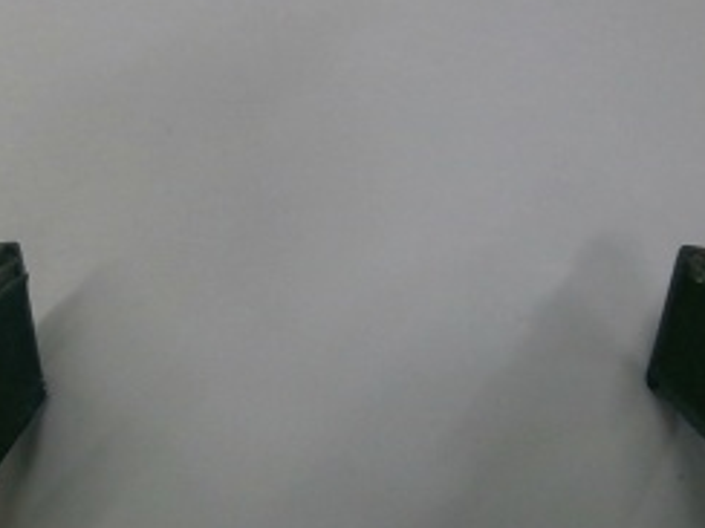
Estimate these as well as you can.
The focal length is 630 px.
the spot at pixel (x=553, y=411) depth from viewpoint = 3.8 in.
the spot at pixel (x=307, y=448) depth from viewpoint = 3.6 in.
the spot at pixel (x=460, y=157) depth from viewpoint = 4.5 in.
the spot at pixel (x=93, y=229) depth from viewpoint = 4.0 in.
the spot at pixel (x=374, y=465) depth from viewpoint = 3.6 in.
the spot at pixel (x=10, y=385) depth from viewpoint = 2.9 in.
